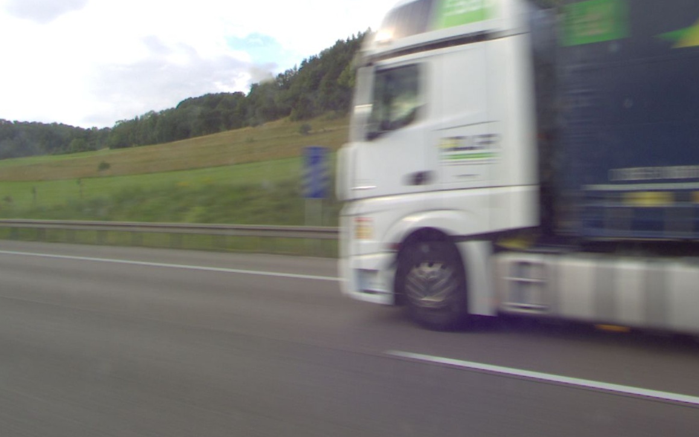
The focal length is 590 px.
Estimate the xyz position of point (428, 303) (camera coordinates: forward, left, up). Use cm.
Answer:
(668, -90, -93)

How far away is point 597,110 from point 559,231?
185cm

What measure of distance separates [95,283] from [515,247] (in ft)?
26.0

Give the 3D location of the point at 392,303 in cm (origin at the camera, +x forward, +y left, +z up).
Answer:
(856, -63, -117)

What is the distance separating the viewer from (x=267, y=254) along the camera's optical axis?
1635 cm

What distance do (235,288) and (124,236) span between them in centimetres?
1396

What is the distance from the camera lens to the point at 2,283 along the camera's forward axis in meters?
11.4

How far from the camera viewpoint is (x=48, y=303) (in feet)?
30.0

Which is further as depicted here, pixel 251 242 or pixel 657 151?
pixel 251 242

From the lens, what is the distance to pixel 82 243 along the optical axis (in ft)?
68.2

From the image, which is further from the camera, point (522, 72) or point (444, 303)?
point (444, 303)

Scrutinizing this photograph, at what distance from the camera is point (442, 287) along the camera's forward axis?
6.71 metres

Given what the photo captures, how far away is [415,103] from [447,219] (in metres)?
1.31

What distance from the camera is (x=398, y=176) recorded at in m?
6.91

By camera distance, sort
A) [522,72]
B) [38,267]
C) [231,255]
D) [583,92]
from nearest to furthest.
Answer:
1. [583,92]
2. [522,72]
3. [38,267]
4. [231,255]

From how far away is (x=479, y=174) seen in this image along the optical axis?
622 centimetres

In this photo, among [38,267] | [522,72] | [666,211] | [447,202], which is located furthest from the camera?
[38,267]

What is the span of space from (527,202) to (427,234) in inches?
48.4

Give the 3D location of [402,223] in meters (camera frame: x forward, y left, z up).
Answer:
(6.88, -0.63, -0.06)

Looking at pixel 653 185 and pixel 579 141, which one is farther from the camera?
pixel 579 141

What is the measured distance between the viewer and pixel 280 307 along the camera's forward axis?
27.4ft

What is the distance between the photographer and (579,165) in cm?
558

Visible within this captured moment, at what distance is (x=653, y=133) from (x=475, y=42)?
2050mm
